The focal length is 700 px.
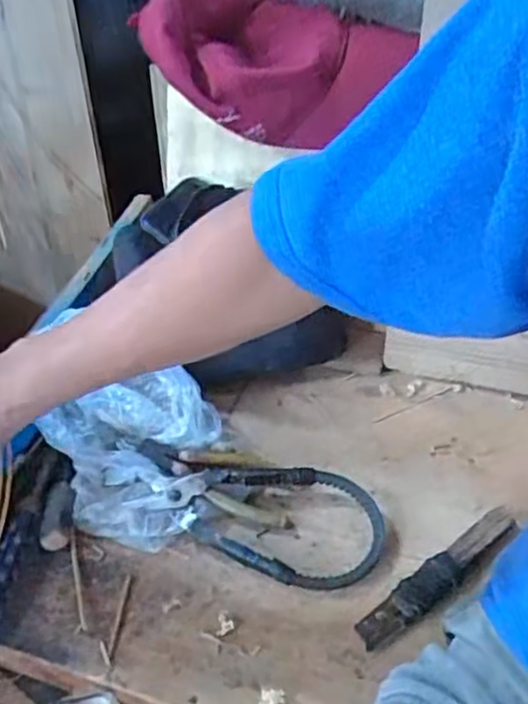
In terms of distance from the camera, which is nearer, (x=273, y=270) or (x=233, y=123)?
(x=273, y=270)

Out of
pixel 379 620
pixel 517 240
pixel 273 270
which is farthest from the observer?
pixel 379 620

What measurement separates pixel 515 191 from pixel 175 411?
41.9 cm

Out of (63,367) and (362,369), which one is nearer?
(63,367)

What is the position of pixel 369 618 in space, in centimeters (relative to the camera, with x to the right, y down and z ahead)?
(8.1, 20.5, 53.6)

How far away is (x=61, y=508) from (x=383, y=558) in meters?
0.278

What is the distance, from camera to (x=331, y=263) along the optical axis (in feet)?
1.169

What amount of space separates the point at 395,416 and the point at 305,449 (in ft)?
0.321

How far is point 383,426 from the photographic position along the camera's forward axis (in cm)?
67.8

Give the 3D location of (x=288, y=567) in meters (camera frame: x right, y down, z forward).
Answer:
(0.020, 0.174, 0.564)

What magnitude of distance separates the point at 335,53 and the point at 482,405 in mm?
370

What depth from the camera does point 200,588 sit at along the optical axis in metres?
0.567

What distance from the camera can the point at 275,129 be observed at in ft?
2.204

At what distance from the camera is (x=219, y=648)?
53.5 cm

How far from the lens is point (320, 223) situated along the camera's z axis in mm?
341

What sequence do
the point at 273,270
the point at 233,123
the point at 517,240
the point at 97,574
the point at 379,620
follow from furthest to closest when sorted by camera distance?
the point at 233,123 → the point at 97,574 → the point at 379,620 → the point at 273,270 → the point at 517,240

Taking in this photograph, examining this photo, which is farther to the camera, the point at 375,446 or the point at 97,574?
the point at 375,446

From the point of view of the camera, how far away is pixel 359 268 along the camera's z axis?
35.2 centimetres

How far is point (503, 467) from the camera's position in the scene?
63.6cm

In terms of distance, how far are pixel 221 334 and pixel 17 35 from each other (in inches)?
25.84

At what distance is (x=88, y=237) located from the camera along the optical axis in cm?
93.7

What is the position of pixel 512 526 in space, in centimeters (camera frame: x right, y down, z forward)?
(20.4, 14.4, 56.8)

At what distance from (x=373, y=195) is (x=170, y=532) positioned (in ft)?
1.261
